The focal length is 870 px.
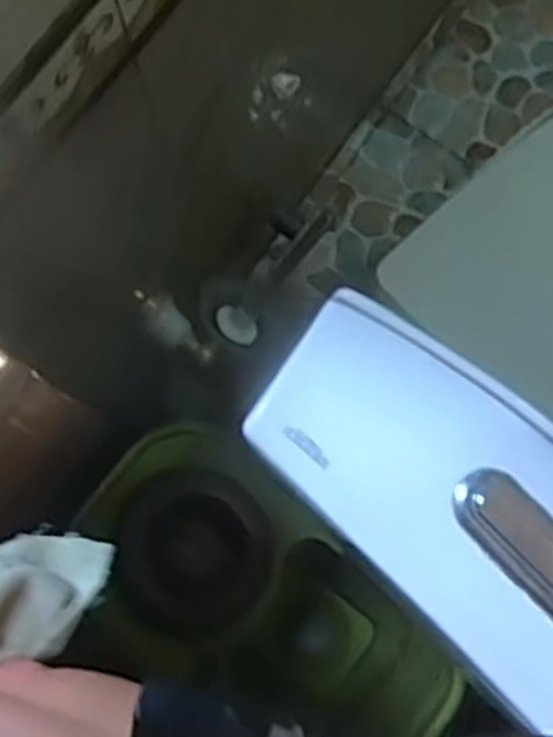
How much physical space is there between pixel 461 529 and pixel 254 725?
0.214m

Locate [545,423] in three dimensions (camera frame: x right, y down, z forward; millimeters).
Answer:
(156, 31, 518)

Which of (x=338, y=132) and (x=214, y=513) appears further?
(x=338, y=132)

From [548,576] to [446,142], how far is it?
40.61 inches

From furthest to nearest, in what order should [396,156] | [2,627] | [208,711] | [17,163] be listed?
[396,156]
[17,163]
[2,627]
[208,711]

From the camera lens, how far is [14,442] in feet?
1.765

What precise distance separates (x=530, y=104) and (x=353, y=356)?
3.448 ft

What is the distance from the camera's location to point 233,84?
1.443 m

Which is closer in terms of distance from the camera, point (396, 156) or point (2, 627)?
point (2, 627)

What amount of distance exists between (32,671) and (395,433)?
236mm

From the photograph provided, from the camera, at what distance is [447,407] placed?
1.700ft

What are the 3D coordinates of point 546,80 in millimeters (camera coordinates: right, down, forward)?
(440, -471, 1417)

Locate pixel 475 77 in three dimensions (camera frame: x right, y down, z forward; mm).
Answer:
(327, -480, 1425)

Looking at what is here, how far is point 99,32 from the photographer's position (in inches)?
19.98

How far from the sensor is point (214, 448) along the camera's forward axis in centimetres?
105.8

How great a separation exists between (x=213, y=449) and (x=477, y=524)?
0.582 m

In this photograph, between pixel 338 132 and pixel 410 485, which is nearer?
pixel 410 485

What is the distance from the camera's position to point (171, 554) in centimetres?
111.8

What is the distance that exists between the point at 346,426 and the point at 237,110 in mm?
1074

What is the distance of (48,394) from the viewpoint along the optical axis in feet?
1.781

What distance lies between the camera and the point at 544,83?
1418 mm

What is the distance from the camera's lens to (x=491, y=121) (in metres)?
1.411

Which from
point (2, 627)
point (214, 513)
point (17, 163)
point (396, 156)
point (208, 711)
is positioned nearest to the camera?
point (208, 711)
